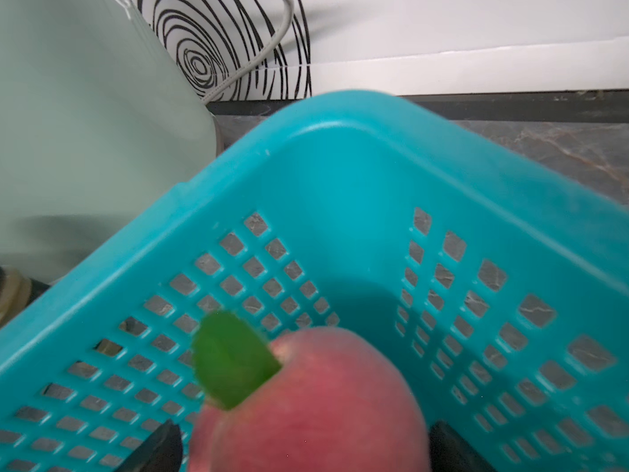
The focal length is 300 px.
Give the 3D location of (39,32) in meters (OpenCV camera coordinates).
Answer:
(-0.127, -0.087, 0.132)

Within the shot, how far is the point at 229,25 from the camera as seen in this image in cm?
29.5

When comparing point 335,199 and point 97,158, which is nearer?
point 335,199

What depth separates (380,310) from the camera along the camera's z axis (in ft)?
0.452

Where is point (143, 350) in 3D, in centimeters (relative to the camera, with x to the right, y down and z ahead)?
(-6.2, 3.8, 10.6)

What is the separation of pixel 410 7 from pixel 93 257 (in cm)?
25.4

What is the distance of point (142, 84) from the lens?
17.5 cm

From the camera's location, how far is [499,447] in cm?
11.1

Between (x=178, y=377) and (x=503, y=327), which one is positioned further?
(x=178, y=377)

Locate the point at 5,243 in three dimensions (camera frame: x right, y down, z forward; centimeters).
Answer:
(-21.0, 0.5, 19.6)

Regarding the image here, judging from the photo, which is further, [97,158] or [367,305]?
[97,158]

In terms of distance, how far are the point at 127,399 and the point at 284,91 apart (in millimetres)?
289

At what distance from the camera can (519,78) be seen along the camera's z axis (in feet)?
0.728

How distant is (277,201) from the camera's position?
104 mm

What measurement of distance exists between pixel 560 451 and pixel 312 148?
107 millimetres

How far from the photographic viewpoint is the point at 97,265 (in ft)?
0.306

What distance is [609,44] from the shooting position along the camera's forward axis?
194 millimetres

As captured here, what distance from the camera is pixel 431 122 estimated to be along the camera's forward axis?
0.252ft

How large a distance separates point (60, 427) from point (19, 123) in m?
0.139

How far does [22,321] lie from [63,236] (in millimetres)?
141

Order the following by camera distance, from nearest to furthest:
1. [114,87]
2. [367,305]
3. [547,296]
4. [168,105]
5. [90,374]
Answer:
[547,296] < [90,374] < [367,305] < [114,87] < [168,105]

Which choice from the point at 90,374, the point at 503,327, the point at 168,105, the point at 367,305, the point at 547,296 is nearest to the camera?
the point at 547,296
